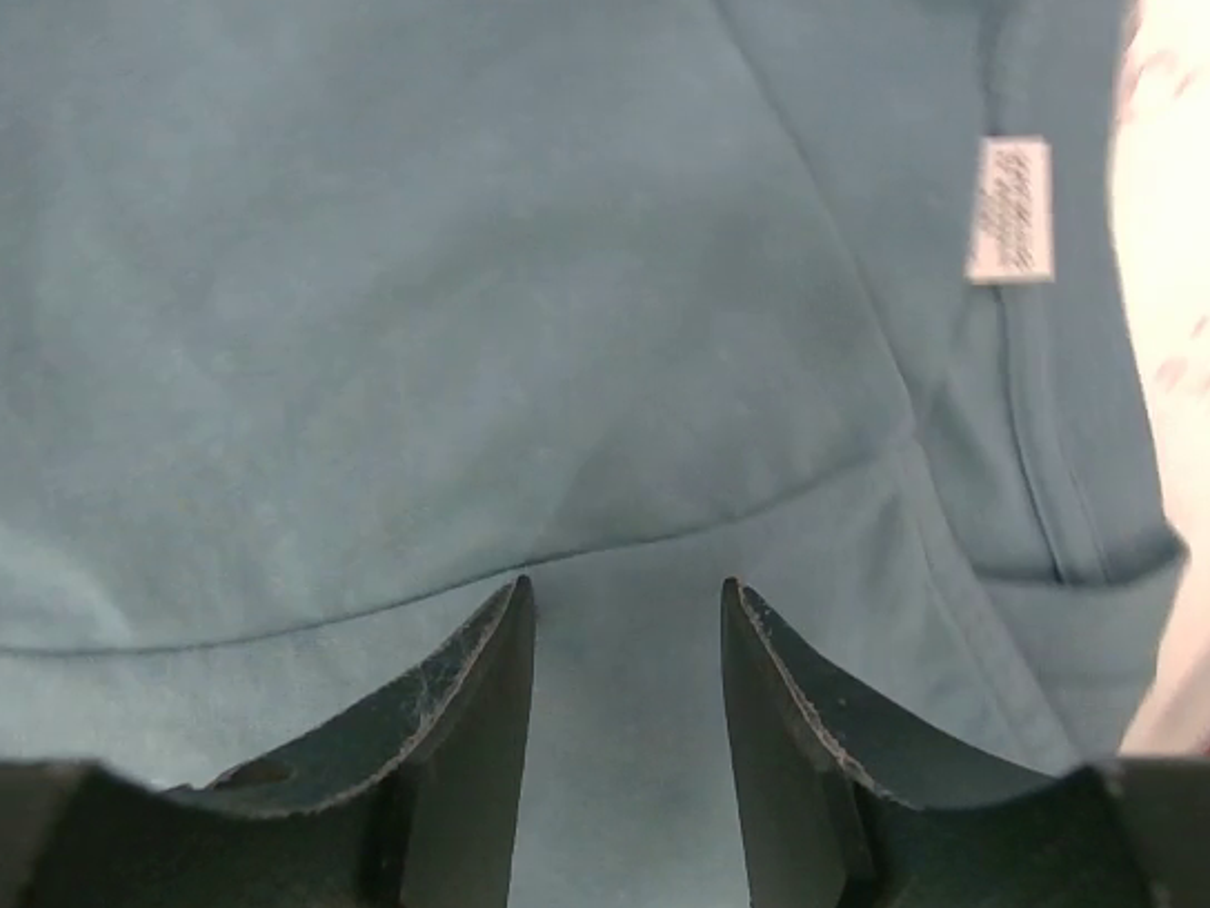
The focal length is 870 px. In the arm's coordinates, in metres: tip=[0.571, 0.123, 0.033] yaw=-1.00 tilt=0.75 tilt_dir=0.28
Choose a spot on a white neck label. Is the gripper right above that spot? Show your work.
White neck label: at (1013, 252)
Going straight down, the gripper lands at: (606, 582)
Error right in the image ≈ 0.080 m
Error up in the image ≈ 0.060 m
Image right, in the arm's axes = (cos(yaw), sin(yaw)) = (cos(-1.00), sin(-1.00)) = (0.540, -0.841)
Image up, in the arm's axes = (-sin(yaw), cos(yaw)) = (0.841, 0.540)
Move = error right × image right + error up × image up = 0.080 × (0.540, -0.841) + 0.060 × (0.841, 0.540) = (0.094, -0.035) m
Target = tip + move = (0.571, 0.123) + (0.094, -0.035) = (0.665, 0.088) m
Distance to move = √(0.094² + (-0.035)²) = 0.100 m
Lined up (within 0.02 m)? 0.100 ≥ 0.02, so no
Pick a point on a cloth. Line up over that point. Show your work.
Cloth: at (377, 281)
Going straight down, the gripper lands at: (606, 582)
Error right in the image ≈ -0.038 m
Error up in the image ≈ 0.054 m
Image right, in the arm's axes = (cos(yaw), sin(yaw)) = (cos(-1.00), sin(-1.00)) = (0.540, -0.841)
Image up, in the arm's axes = (-sin(yaw), cos(yaw)) = (0.841, 0.540)
Move = error right × image right + error up × image up = -0.038 × (0.540, -0.841) + 0.054 × (0.841, 0.540) = (0.025, 0.061) m
Target = tip + move = (0.571, 0.123) + (0.025, 0.061) = (0.596, 0.184) m
Distance to move = √(0.025² + 0.061²) = 0.066 m
Already lined up (within 0.02 m)? 0.066 ≥ 0.02, so no
